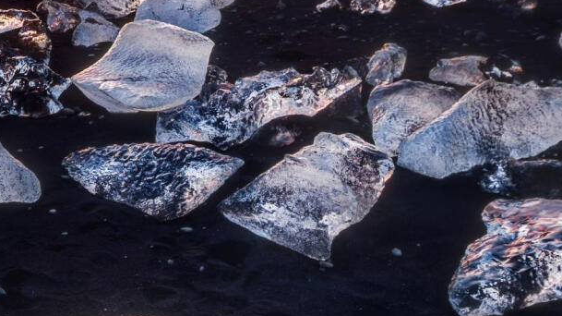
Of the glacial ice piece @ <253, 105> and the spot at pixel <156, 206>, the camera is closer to the spot at pixel <156, 206>.
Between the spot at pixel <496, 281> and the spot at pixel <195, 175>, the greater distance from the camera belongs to the spot at pixel <195, 175>.
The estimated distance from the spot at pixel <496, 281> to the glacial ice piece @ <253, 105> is 0.8 metres.
